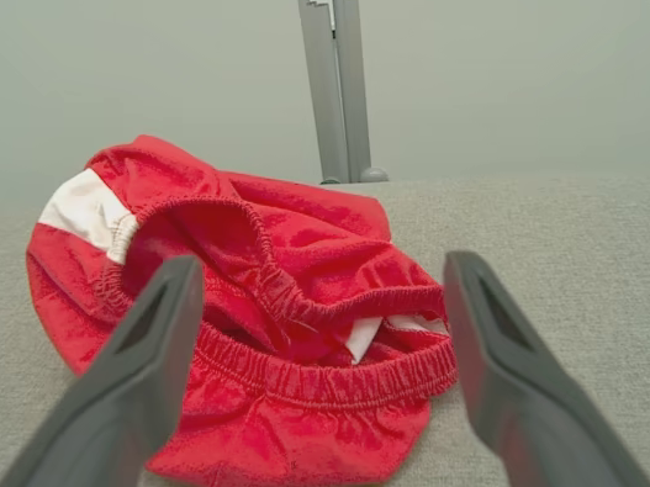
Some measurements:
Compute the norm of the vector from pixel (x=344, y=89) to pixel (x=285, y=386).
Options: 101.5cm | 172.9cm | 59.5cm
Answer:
59.5cm
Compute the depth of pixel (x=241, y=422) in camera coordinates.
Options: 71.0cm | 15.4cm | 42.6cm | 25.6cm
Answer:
25.6cm
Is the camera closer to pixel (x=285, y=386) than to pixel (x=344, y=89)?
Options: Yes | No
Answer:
Yes
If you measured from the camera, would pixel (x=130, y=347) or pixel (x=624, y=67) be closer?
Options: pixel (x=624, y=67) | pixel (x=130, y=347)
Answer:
pixel (x=130, y=347)
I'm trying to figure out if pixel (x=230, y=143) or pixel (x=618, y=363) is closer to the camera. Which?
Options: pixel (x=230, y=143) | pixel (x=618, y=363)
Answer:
pixel (x=618, y=363)
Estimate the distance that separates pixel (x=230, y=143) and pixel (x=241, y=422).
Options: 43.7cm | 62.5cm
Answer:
62.5cm
